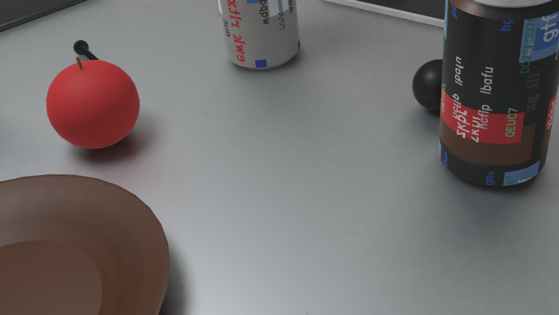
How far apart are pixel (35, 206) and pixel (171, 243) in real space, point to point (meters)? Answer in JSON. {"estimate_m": 0.104}
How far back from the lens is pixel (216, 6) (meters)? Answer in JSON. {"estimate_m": 0.715}
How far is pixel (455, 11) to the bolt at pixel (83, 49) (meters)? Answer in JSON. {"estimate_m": 0.390}
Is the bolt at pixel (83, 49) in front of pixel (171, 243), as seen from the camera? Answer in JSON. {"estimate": false}
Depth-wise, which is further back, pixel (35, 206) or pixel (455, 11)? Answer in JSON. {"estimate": "pixel (35, 206)"}
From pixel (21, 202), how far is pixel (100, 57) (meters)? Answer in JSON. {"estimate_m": 0.223}
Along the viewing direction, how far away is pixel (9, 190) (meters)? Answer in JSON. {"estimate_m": 0.480}
